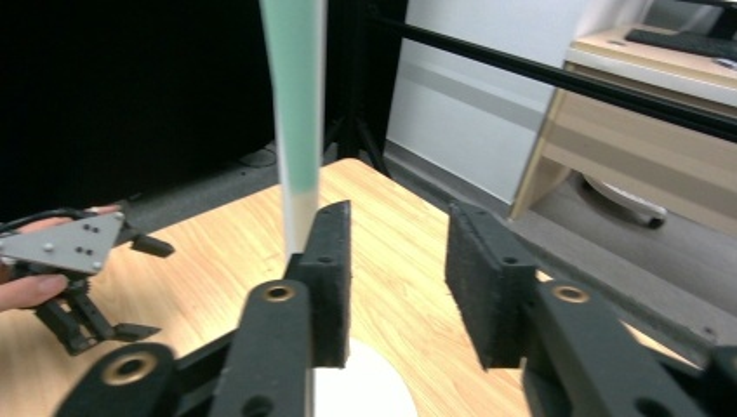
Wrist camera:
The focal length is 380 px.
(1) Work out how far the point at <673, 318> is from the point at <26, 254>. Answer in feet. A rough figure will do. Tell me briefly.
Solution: Close to 5 ft.
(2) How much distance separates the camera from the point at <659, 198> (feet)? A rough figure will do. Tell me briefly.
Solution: The depth is 4 ft.
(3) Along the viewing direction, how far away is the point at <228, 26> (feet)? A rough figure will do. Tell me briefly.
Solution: It's about 5 ft away.
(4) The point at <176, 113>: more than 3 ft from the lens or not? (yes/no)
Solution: yes
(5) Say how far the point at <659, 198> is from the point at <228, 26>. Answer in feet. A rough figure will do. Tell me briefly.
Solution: roughly 5 ft
